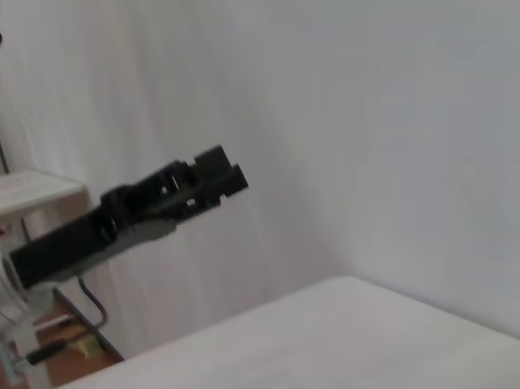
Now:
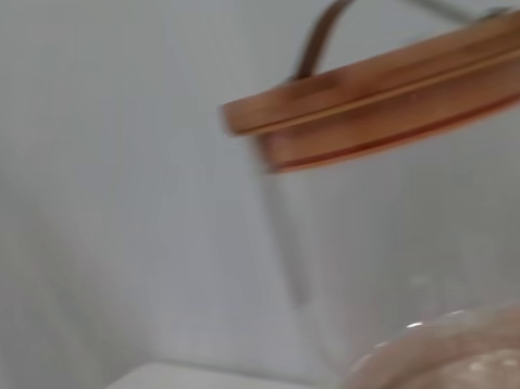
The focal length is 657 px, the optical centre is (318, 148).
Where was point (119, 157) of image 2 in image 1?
[344, 51]
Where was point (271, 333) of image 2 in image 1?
[492, 278]
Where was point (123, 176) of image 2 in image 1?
[345, 74]
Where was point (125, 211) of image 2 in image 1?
[341, 113]
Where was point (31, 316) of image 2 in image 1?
[224, 203]
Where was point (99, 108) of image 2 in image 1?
out of view
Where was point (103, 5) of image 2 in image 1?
out of view
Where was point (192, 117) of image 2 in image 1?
[443, 13]
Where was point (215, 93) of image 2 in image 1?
out of view
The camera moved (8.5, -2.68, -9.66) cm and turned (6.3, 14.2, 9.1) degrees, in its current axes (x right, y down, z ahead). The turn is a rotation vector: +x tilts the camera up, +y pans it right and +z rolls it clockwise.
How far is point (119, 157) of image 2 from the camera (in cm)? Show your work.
In image 1: (344, 51)
Lens distortion: small
With the camera's turn undone = (344, 51) rotated by (-6.3, -14.2, -9.1) degrees = (170, 133)
Disparity in x = 170 - 119 = 51 px
Pixels from centre = 170 - 318 = -148 px
Depth = (focal length · move right - pixels from centre · move ahead) / disparity = (657 · 8.5 - (-148) · (-9.66)) / 51 = (5584.5 - 1429.68) / 51 = 4154.82 / 51 = 81.5 cm
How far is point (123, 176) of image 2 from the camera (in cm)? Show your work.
In image 1: (345, 74)
Lens distortion: small
With the camera's turn undone = (345, 74) rotated by (-6.3, -14.2, -9.1) degrees = (174, 156)
Disparity in x = 174 - 123 = 51 px
Pixels from centre = 174 - 318 = -144 px
Depth = (focal length · move right - pixels from centre · move ahead) / disparity = (657 · 8.5 - (-144) · (-9.66)) / 51 = (5584.5 - 1391.04) / 51 = 4193.46 / 51 = 82.2 cm
